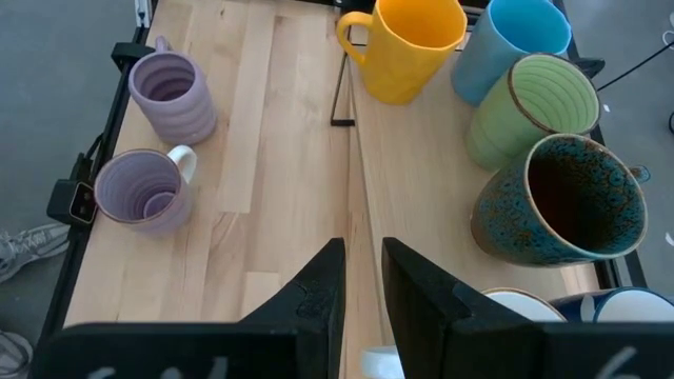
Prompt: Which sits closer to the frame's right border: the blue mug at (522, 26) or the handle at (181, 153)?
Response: the blue mug

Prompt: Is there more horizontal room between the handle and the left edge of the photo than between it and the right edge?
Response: no

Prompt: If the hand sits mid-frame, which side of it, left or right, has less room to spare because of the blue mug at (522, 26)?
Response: right

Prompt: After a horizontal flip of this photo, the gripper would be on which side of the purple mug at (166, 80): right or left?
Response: left

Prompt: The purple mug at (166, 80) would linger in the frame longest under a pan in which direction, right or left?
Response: left

